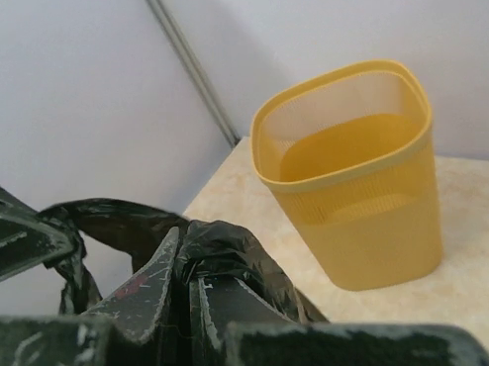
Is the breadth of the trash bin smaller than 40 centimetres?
Yes.
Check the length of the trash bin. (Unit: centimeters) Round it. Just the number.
37
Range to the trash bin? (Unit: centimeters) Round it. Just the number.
79
